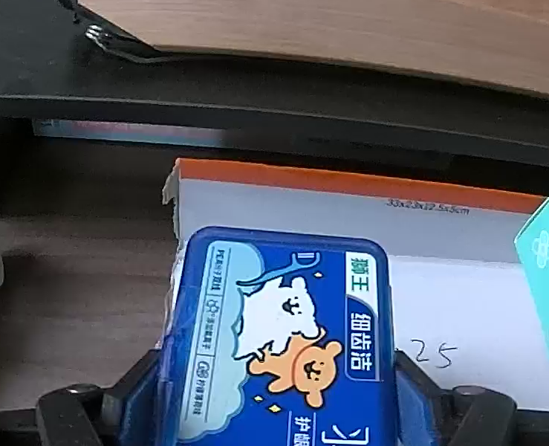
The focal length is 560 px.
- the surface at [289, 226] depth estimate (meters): 0.240
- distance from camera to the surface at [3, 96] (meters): 0.196
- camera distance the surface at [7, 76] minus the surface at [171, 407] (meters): 0.082
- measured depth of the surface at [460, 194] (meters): 0.233
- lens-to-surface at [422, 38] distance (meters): 0.216
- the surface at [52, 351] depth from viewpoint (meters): 0.211
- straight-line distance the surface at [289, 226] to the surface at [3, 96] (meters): 0.131
